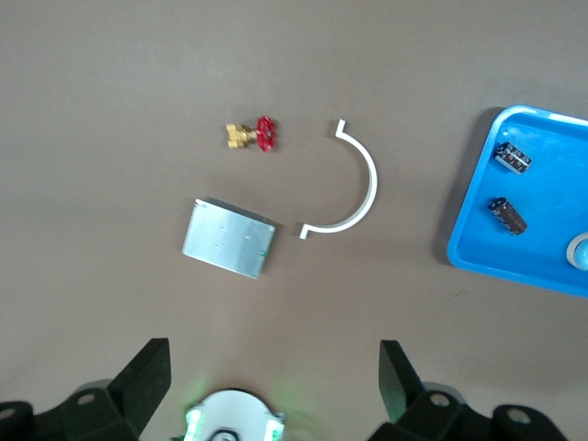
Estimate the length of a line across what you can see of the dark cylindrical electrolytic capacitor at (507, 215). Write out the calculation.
Physical size: about 7.0 cm
Edges: (493, 199), (522, 233)
Size in pixels = sqrt((522 - 493)^2 + (233 - 199)^2) = 45 px
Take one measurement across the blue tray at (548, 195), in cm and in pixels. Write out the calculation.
Physical size: about 26.5 cm
Edges: (515, 280), (554, 113)
Size in pixels = sqrt((554 - 515)^2 + (280 - 113)^2) = 171 px
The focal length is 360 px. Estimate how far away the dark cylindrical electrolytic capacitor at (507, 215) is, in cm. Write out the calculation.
Distance from the camera = focal length * physical size / size in pixels = 360 * 7.0 / 45 = 56.0 cm
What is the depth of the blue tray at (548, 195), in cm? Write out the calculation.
Distance from the camera = focal length * physical size / size in pixels = 360 * 26.5 / 171 = 55.8 cm
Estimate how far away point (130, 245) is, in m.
0.629
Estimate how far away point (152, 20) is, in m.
0.526
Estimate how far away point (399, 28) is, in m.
0.516
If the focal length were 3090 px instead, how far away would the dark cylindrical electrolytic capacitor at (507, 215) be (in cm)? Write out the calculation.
Distance from the camera = focal length * physical size / size in pixels = 3090 * 7.0 / 45 = 480.7 cm
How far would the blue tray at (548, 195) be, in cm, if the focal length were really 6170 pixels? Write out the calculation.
Distance from the camera = focal length * physical size / size in pixels = 6170 * 26.5 / 171 = 956.2 cm
